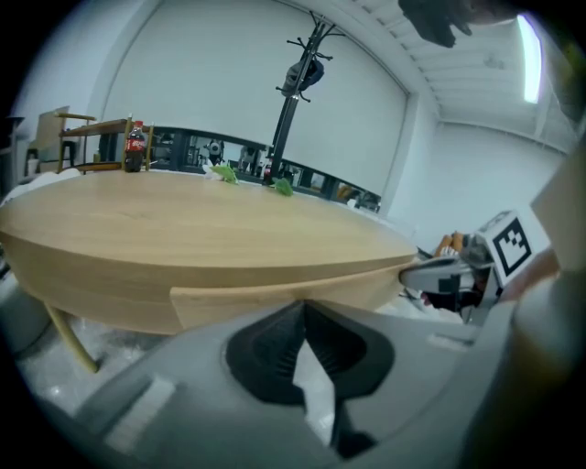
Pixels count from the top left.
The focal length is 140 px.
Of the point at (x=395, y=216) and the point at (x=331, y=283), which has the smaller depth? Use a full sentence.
Of the point at (x=395, y=216) and the point at (x=331, y=283), the shallower in depth is the point at (x=331, y=283).
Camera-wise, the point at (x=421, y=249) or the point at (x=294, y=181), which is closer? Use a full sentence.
The nearer to the camera, of the point at (x=421, y=249) and the point at (x=294, y=181), is the point at (x=294, y=181).
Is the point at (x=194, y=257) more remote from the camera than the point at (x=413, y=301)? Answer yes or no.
No
